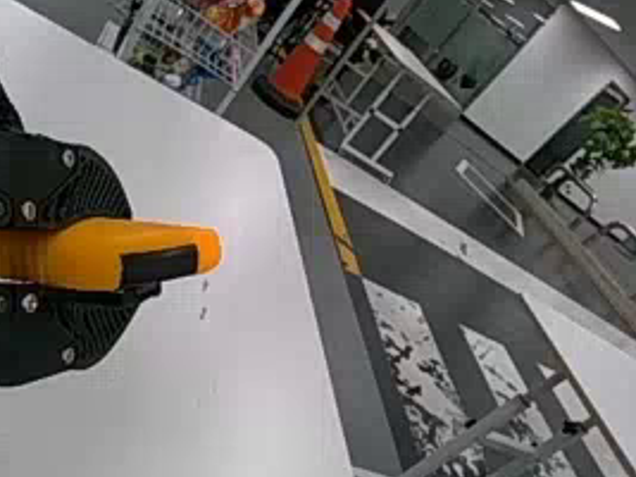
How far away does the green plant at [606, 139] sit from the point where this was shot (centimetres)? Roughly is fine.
693 centimetres

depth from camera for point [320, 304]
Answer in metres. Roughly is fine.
2.07 metres

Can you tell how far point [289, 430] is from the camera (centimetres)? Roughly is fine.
42 centimetres

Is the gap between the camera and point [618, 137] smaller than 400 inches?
yes

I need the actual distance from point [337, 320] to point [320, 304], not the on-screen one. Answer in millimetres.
93 millimetres

